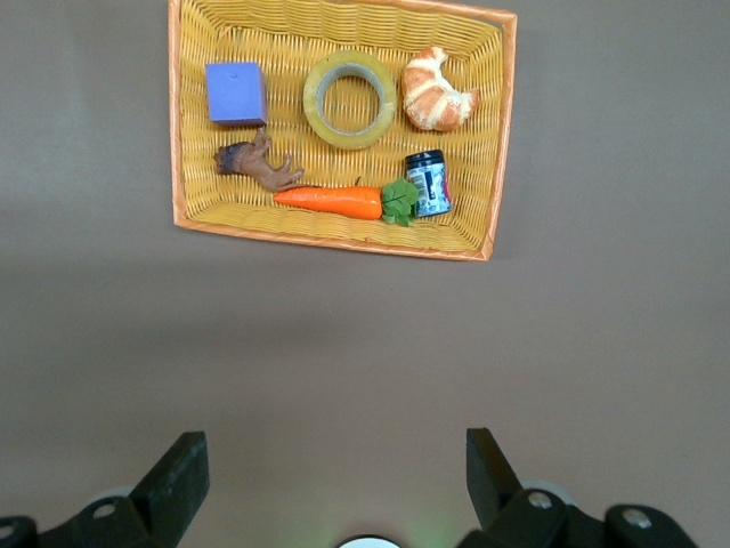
The fingertips would draw level with the tape at [388, 104] after a forward move of 0.390 metres.
With respect to the fingers, the tape at [388, 104] is located on the right.
